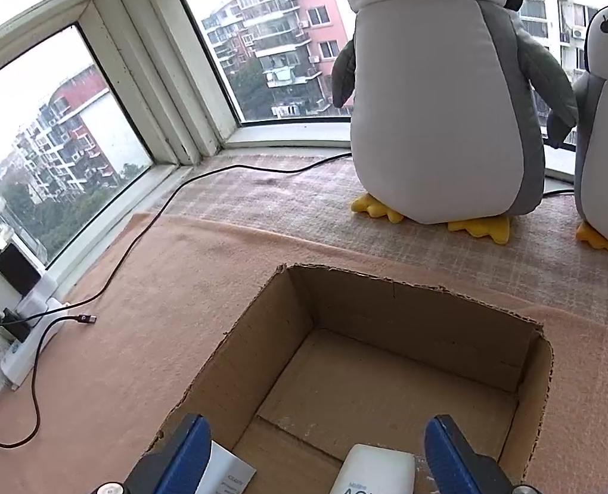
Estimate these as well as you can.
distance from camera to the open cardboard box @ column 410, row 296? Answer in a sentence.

It's 0.194 m away.

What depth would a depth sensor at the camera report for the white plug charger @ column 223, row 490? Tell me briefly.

Roughly 0.172 m from the viewpoint.

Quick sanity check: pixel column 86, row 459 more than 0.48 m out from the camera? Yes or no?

no

